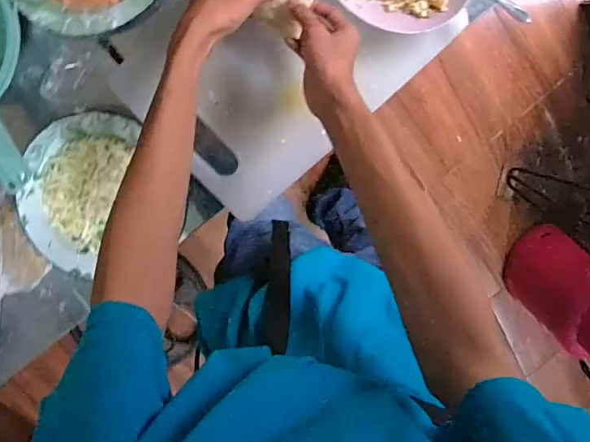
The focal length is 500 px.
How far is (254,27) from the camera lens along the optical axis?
20.64 inches

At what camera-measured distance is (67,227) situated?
585 millimetres

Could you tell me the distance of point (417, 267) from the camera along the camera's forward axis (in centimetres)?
38.3

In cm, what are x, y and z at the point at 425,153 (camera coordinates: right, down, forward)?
(38.8, -19.4, 142.7)

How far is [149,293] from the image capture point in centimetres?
37.5

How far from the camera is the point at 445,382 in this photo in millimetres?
358

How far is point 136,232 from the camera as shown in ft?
1.235

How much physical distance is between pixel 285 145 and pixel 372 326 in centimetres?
23.8

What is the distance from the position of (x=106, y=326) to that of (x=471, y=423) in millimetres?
269

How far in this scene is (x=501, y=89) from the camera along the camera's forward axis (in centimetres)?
141.8

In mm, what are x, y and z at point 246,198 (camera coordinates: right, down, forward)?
(-61, -28, 624)

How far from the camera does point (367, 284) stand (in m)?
0.578

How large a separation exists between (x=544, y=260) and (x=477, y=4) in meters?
1.083

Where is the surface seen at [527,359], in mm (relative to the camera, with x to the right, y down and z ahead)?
(961, 563, 1820)

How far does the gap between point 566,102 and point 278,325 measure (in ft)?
4.681

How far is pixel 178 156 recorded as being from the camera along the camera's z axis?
405mm
